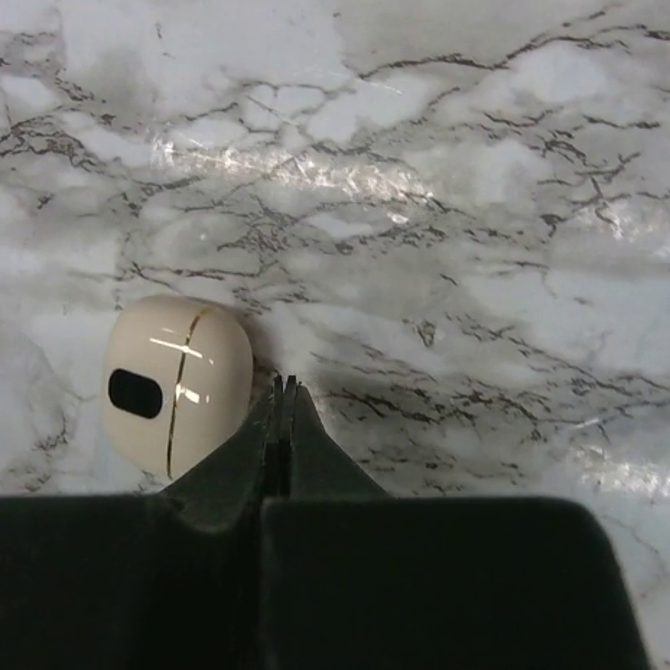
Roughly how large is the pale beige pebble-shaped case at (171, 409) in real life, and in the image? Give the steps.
Physical size ≈ 5.1 cm
Endpoints: (161, 474), (190, 300)
Size in the image = √((190 − 161)² + (474 − 300)²) = 176 px
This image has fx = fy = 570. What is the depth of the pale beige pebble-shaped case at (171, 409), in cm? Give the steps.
Depth = focal length × physical size / size in the image = 570 × 5.1 / 176 = 16.5 cm
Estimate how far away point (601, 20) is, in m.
0.133
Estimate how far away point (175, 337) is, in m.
0.155
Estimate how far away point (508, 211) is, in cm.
14.6
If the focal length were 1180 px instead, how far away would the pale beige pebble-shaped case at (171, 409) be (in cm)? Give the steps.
Depth = focal length × physical size / size in the image = 1180 × 5.1 / 176 = 34.2 cm
